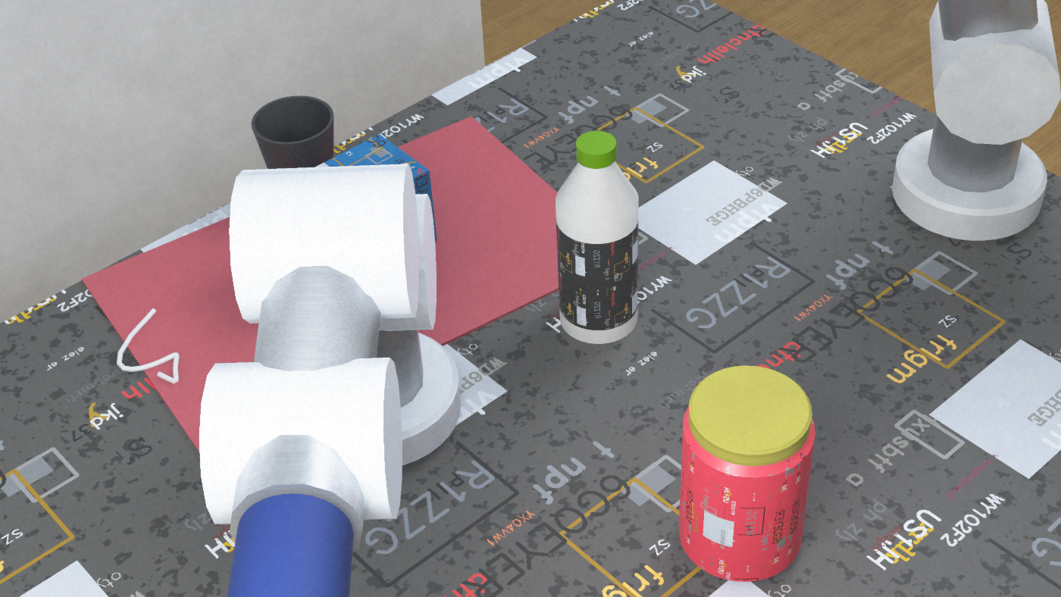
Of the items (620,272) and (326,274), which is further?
(620,272)

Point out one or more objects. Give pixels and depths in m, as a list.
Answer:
- bottle (597, 245): 1.151 m
- cup (294, 127): 1.366 m

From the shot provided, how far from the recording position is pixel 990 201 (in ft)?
4.198

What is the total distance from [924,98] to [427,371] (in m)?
1.812

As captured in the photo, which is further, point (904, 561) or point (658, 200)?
point (658, 200)

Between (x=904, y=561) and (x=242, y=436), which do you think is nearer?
(x=242, y=436)

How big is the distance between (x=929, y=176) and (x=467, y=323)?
42.2cm

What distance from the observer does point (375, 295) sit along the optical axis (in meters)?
0.907

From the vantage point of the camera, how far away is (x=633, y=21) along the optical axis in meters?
1.573

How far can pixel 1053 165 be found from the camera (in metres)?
2.571

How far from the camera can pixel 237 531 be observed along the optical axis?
821 mm

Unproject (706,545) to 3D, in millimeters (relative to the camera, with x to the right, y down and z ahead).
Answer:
(119, 167, 1024)

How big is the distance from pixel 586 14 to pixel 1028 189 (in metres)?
0.513

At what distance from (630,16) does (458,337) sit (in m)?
0.506

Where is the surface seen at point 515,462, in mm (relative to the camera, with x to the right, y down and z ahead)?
(-11, 123, 1132)

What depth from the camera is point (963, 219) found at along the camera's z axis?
1278 mm

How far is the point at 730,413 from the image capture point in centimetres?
97.7

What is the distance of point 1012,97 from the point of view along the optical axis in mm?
1202
